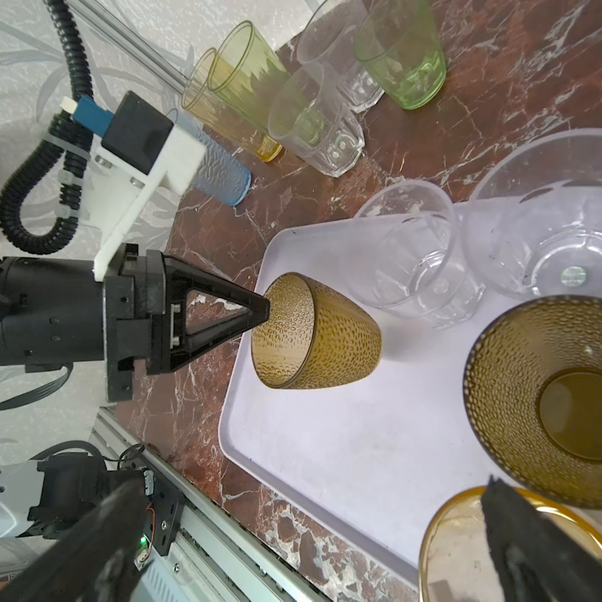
Q: If the gripper moves right in the camera's view, relative to the adjacent light green tumbler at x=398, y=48 is it heading away from it or toward it?
A: Toward it.
Q: Hand placement for shoving the adjacent light green tumbler away from the gripper: left or right side of it, from the camera's view?
A: Left.
